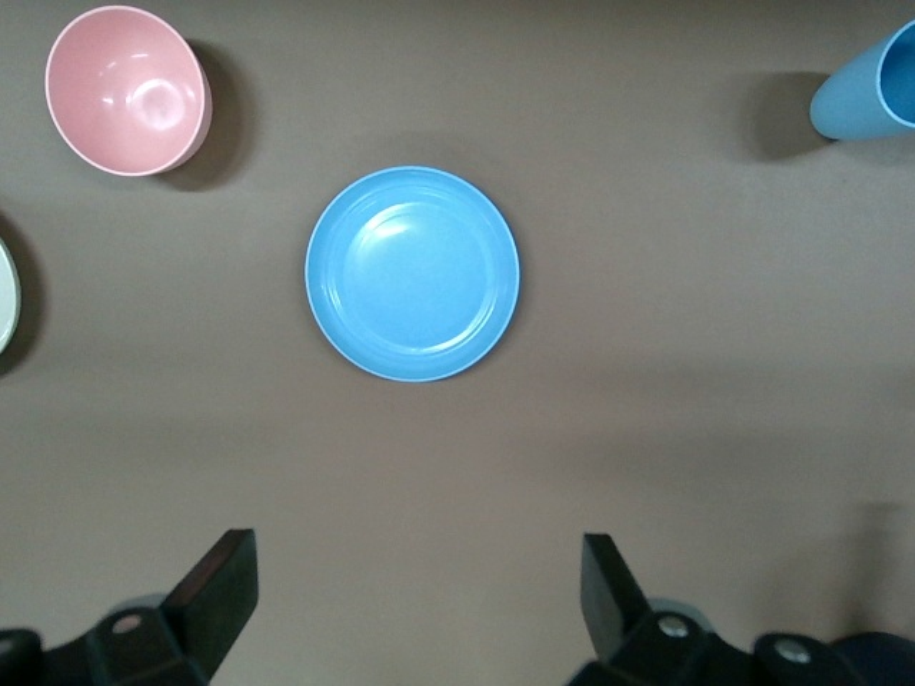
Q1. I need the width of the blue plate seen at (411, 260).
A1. ~200 millimeters

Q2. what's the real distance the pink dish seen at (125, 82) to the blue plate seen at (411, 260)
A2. ~301 millimeters

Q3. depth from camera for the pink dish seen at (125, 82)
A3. ~493 millimeters

